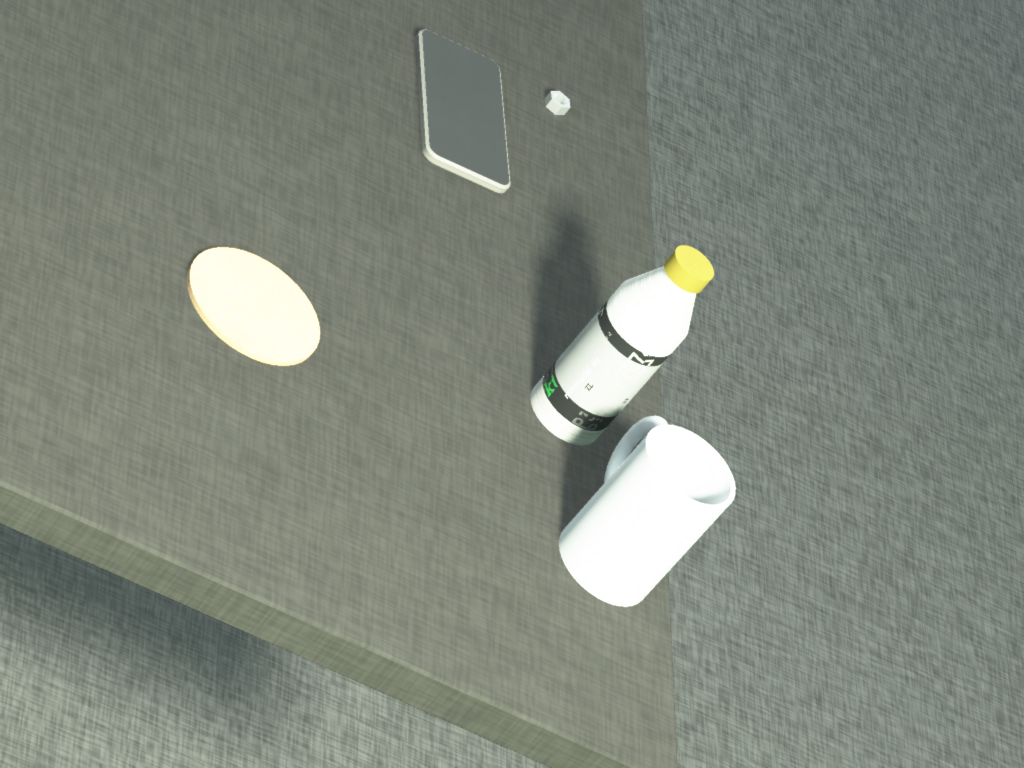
the mug at x=646, y=511 vs the nut at x=557, y=102 farther: the nut
point-to-point distance the coaster at x=253, y=306–the bottle at x=620, y=348: 0.24 metres
estimated 3D distance, the mug at x=646, y=511 to the surface at x=675, y=605: 1.27 metres
